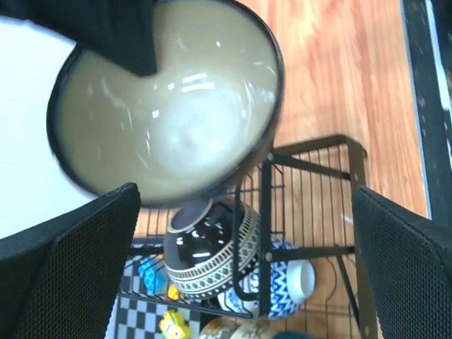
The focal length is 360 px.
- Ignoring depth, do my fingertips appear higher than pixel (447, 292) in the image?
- Yes.
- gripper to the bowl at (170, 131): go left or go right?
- Left, as far as I can tell.
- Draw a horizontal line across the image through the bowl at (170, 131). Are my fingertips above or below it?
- The fingertips appear below the bowl at (170, 131) in the image.
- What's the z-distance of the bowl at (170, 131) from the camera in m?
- Approximately 0.218 m.
